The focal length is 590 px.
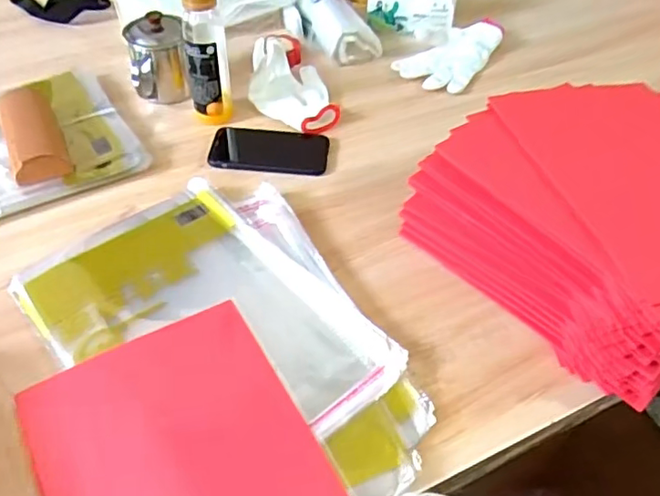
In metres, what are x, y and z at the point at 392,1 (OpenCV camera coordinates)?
(0.099, -0.389, 0.925)

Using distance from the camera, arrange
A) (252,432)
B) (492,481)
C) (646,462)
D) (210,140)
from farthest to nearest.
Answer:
(492,481) → (646,462) → (210,140) → (252,432)

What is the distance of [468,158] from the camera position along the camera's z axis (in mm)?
593

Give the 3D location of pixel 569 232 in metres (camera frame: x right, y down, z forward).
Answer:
(0.214, -0.014, 0.523)

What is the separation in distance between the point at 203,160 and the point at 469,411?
0.441 metres

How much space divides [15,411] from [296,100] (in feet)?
1.670

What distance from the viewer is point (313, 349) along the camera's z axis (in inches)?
21.64

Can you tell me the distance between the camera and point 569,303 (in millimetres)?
536

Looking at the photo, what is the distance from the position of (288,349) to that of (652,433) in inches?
24.73

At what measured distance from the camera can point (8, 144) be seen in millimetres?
707

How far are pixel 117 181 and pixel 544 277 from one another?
19.37 inches

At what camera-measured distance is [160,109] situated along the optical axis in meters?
0.814

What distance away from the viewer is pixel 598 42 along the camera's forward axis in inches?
36.76

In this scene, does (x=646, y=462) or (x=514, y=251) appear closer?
(x=514, y=251)

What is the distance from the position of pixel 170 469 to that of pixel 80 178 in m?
0.381

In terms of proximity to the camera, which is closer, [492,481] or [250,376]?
[250,376]

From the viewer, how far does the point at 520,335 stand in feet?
1.883

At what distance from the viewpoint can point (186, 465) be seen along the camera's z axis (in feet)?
1.587

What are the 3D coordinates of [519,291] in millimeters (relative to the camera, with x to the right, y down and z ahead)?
(189, 43, 584)

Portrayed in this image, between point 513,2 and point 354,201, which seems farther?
point 513,2

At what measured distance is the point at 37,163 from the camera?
66.9 cm

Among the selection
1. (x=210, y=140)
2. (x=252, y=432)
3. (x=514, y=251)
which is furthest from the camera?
(x=210, y=140)

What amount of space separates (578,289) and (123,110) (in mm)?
620
